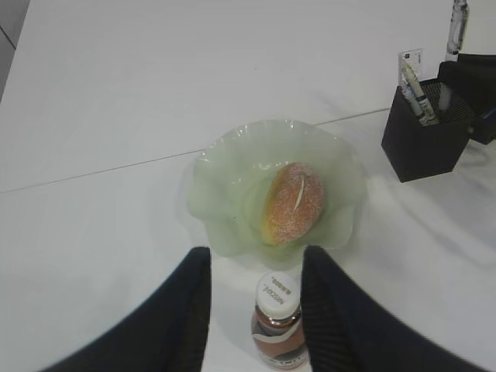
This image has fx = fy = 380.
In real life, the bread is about 10.2 cm long.
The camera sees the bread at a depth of 43.8 cm.
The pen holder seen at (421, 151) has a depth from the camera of 46.1 cm.
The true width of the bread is 6.6 cm.
